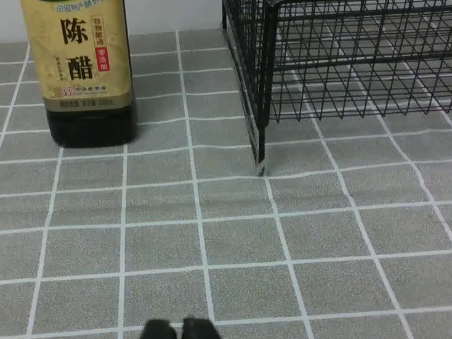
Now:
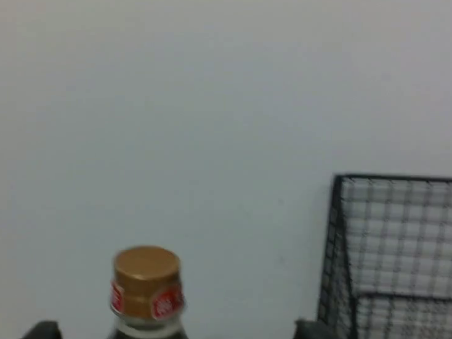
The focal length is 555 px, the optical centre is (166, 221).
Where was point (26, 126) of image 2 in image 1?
out of view
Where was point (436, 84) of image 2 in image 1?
out of view
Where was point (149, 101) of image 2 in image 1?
out of view
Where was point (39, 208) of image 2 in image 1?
out of view
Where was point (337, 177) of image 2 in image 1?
out of view
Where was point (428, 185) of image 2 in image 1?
out of view
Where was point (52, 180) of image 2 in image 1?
out of view
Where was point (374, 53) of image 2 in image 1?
out of view
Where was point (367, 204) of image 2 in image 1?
out of view
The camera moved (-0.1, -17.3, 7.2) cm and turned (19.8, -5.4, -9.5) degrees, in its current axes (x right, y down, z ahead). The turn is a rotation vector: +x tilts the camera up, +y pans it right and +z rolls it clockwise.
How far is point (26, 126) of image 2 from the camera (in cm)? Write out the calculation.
In image 1: out of view, so can't triangulate
Depth ≈ 42.9 cm
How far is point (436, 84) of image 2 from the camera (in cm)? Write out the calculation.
In image 1: out of view, so can't triangulate
Depth ≈ 38.4 cm
